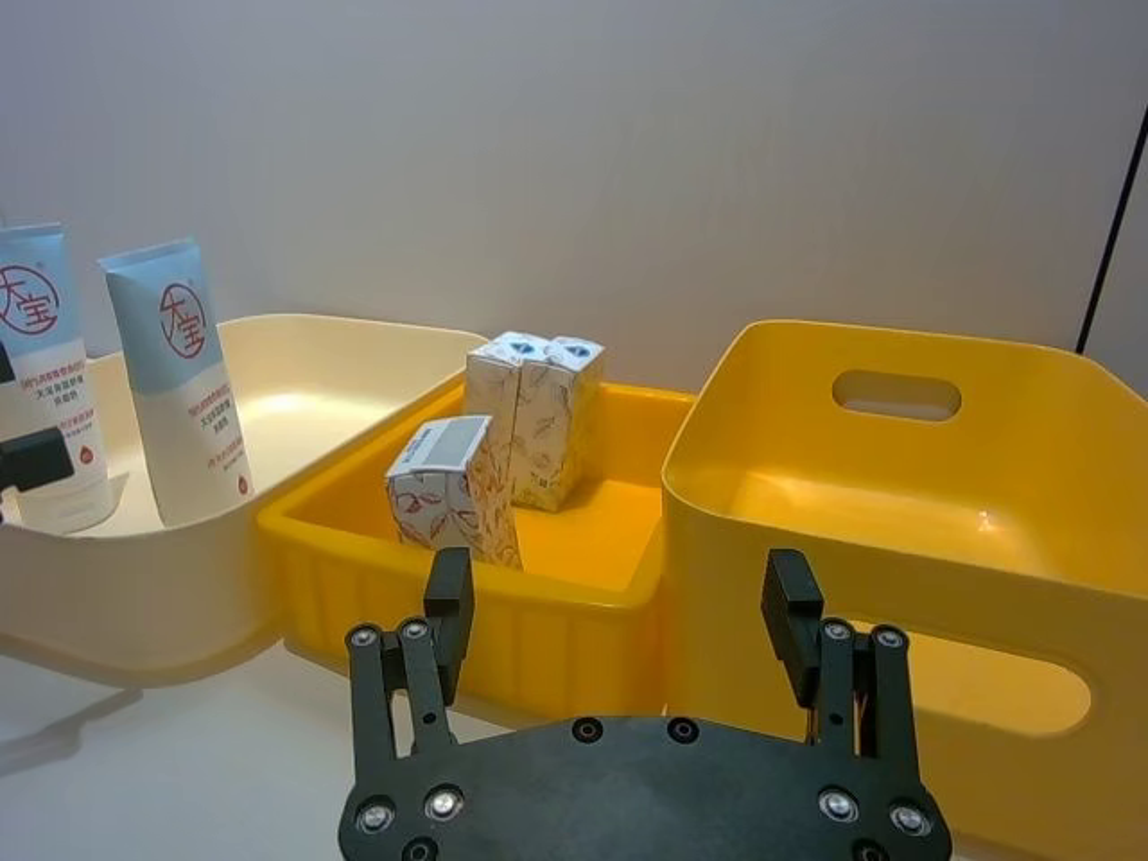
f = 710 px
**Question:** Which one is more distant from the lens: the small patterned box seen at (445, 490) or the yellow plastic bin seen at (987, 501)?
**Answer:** the yellow plastic bin

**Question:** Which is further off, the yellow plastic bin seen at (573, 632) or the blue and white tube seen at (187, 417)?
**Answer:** the blue and white tube

